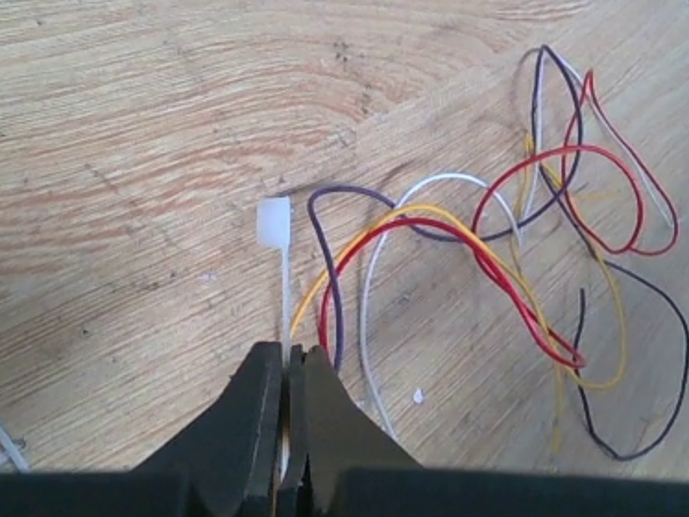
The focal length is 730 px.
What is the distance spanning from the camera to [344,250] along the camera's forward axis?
0.24 meters

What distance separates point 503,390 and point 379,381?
0.07m

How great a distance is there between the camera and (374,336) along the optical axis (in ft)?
0.79

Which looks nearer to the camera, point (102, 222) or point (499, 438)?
point (102, 222)

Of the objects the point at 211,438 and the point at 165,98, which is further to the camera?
the point at 165,98

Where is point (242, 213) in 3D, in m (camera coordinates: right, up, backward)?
(-0.030, 0.013, -0.212)

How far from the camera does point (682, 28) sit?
567 mm

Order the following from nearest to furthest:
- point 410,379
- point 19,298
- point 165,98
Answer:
point 19,298, point 165,98, point 410,379

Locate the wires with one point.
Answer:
(527, 233)

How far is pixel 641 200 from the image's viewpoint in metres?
0.42

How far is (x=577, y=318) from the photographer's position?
344mm

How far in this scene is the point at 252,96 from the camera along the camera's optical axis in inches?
8.90

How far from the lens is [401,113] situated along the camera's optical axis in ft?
0.92

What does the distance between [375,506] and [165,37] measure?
0.20 m

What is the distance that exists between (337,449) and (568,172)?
312 mm

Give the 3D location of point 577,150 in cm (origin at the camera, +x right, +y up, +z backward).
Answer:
(11.8, 5.5, -38.1)

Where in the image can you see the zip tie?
(274, 222)

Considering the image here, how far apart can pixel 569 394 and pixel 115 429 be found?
0.22 metres

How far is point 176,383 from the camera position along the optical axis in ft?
0.60
